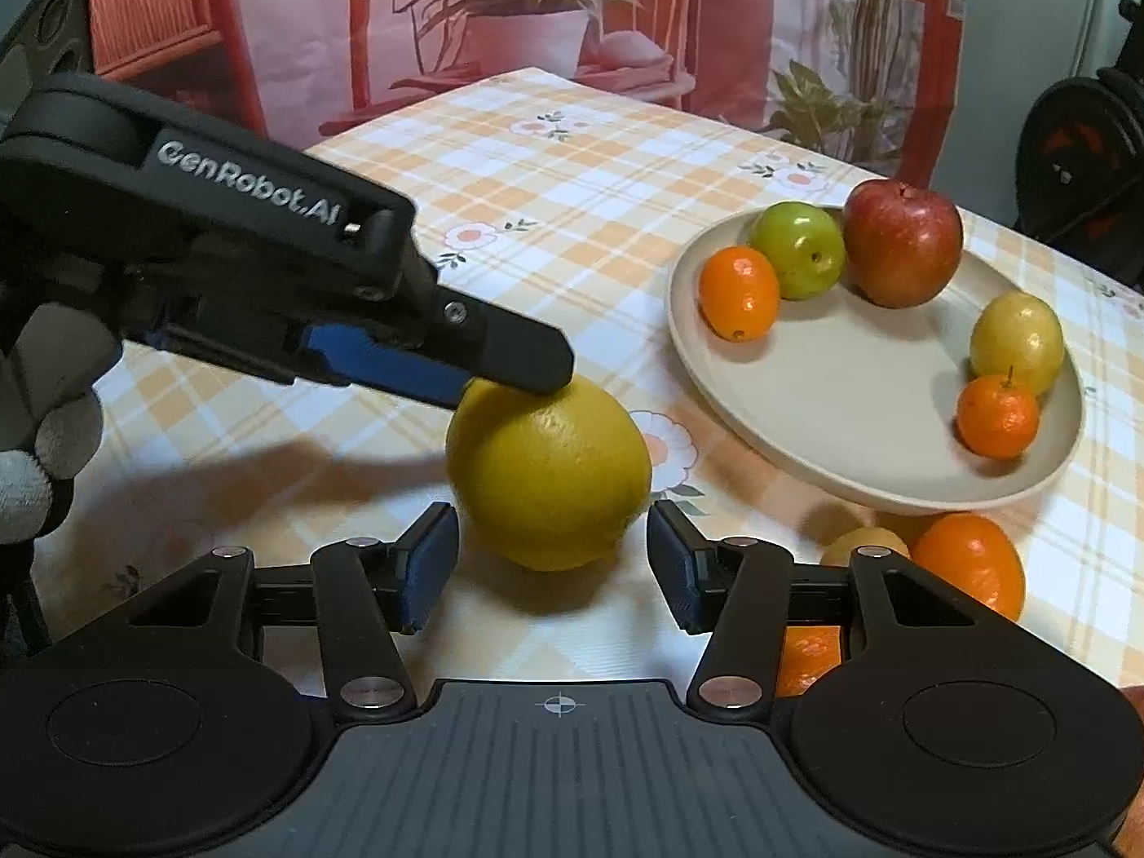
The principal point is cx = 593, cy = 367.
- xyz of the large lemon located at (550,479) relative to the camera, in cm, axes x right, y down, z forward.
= (0.0, 2.7, 14.7)
